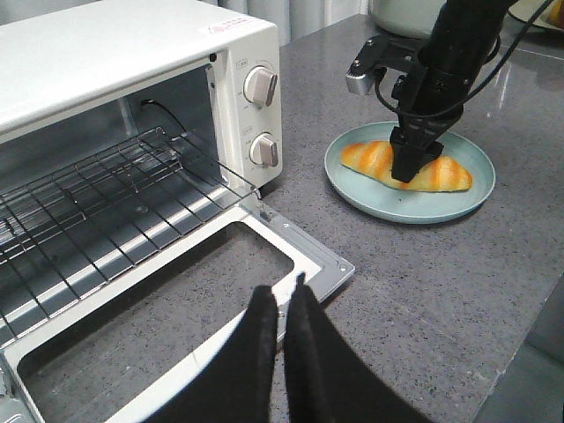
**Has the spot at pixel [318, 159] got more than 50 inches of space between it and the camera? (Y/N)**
N

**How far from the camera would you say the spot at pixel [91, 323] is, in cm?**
I'd estimate 39.1 centimetres.

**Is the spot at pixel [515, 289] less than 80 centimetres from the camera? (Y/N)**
Y

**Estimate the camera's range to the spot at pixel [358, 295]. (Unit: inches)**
Roughly 16.1 inches.

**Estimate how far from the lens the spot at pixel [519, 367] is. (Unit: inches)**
Close to 13.9 inches.

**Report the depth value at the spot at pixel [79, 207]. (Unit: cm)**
Looks like 47.6 centimetres.

